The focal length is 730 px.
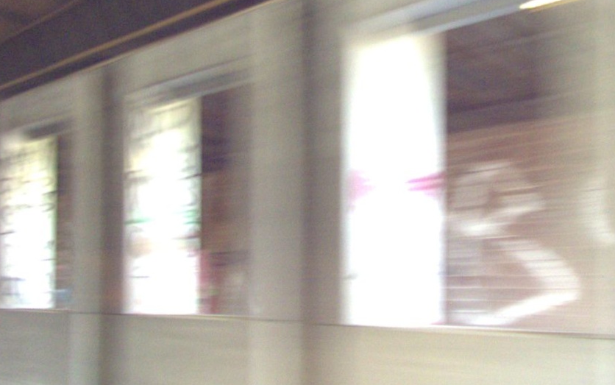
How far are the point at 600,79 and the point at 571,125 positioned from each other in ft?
23.3

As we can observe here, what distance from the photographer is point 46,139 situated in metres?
9.81

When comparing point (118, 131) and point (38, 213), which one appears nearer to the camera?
point (118, 131)

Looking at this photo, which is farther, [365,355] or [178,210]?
[178,210]

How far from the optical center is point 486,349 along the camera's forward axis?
4.73 meters

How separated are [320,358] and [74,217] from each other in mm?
3978

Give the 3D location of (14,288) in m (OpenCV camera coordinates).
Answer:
(-3.89, 1.26, 9.85)

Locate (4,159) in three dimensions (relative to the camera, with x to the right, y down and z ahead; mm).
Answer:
(-3999, -407, 9954)

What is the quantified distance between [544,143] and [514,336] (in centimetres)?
730

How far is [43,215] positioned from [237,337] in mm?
4897

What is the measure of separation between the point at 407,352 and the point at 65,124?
5.86 meters

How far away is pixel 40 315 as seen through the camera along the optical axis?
8965mm

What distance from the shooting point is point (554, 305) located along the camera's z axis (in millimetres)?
11010

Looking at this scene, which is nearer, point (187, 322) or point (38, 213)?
point (187, 322)

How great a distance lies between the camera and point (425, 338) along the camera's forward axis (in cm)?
506

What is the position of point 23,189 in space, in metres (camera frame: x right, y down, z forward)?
(-3.80, -0.02, 10.07)

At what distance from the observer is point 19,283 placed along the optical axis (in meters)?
9.90

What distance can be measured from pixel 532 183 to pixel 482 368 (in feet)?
22.9

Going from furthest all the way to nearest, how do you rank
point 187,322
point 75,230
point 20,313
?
point 20,313, point 75,230, point 187,322

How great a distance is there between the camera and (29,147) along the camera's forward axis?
402 inches

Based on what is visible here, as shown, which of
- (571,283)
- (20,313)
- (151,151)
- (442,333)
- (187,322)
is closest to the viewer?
(442,333)

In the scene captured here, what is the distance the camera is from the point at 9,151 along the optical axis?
32.9 feet

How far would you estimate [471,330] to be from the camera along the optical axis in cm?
545
